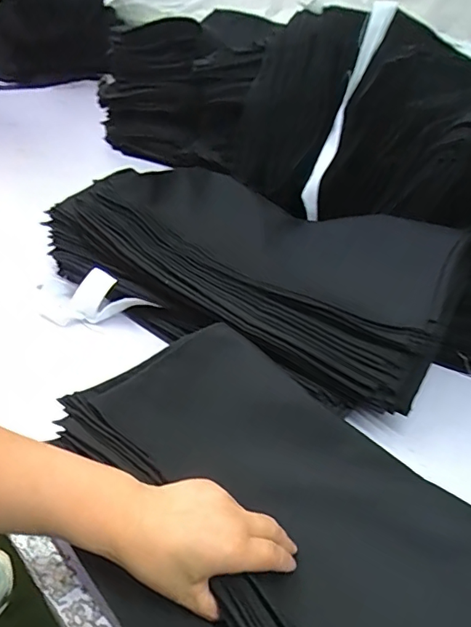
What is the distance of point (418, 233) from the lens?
0.691 meters

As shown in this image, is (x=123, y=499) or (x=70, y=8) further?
(x=70, y=8)

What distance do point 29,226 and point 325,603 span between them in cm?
119.5

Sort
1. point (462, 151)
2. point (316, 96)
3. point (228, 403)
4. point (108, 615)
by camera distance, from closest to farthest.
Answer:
point (108, 615)
point (228, 403)
point (462, 151)
point (316, 96)

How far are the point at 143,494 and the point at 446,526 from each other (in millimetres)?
283

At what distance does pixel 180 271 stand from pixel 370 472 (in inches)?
13.51

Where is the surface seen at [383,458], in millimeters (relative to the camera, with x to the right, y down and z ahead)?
(157, 154, 510)

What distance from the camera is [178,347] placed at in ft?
1.801

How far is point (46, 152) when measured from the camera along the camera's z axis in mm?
1542

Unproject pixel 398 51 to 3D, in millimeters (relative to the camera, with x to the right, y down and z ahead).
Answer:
(235, -378, 715)

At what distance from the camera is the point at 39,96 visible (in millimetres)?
1707

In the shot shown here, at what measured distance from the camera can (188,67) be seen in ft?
3.289

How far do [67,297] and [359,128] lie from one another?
20.97 inches

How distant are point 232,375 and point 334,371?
0.383ft

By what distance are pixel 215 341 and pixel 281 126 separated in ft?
1.573

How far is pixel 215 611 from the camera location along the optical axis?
0.358m

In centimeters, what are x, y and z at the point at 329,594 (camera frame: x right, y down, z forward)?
(7.7, 23.3, 39.4)

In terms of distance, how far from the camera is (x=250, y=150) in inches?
37.03

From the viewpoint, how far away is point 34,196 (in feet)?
4.486

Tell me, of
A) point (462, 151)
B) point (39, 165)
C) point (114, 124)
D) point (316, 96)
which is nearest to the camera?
point (462, 151)

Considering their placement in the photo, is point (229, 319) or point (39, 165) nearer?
point (229, 319)

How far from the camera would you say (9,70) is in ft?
5.533
